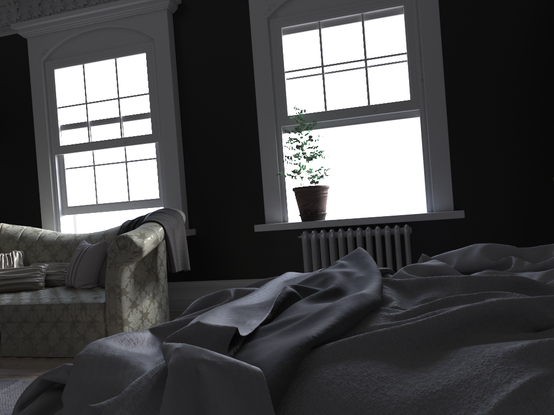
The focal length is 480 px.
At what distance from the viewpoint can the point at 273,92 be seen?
4953 millimetres

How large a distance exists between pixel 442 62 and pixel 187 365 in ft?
14.3

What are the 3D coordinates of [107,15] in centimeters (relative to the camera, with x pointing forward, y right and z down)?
(534, -188, -224)

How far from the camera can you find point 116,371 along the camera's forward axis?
40.6 inches

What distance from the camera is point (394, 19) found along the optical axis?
4.62m

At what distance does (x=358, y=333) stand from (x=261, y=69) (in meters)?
4.12

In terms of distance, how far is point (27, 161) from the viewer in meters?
5.90

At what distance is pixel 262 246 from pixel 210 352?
424 cm

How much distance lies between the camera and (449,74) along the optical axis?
15.0 feet

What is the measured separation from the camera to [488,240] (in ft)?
14.9

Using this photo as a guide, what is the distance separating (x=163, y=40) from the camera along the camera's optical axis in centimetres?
522

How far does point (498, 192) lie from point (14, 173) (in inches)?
218

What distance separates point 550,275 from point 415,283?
1.44ft

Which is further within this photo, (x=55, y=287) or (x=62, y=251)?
(x=62, y=251)

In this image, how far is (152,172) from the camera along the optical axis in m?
5.42

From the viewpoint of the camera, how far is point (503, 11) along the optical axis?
14.6 ft

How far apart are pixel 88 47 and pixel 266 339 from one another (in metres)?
5.33

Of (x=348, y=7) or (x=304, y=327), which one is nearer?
(x=304, y=327)

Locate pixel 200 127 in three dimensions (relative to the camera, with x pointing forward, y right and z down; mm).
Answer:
(5280, -843, -990)

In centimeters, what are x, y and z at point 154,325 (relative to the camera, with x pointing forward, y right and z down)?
(410, -105, 92)

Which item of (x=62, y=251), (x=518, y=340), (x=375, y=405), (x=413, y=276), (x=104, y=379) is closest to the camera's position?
(x=375, y=405)

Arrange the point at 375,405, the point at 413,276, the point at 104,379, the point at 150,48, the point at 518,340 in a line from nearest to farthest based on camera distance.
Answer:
the point at 375,405 < the point at 104,379 < the point at 518,340 < the point at 413,276 < the point at 150,48

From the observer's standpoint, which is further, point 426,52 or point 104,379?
point 426,52
